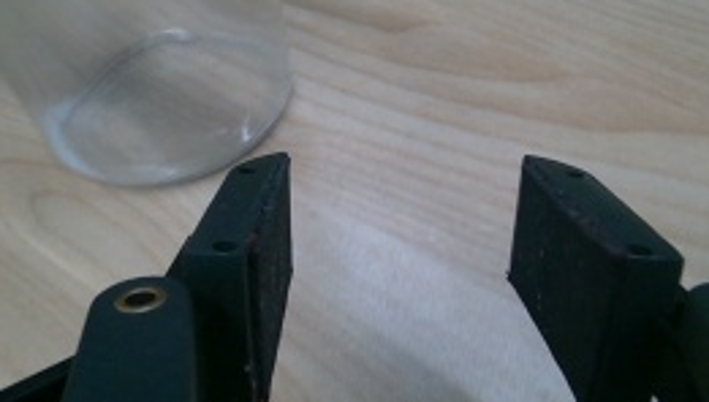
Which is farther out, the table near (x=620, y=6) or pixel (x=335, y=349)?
table near (x=620, y=6)

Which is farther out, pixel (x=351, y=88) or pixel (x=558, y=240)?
pixel (x=351, y=88)

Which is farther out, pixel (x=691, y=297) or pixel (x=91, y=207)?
pixel (x=91, y=207)

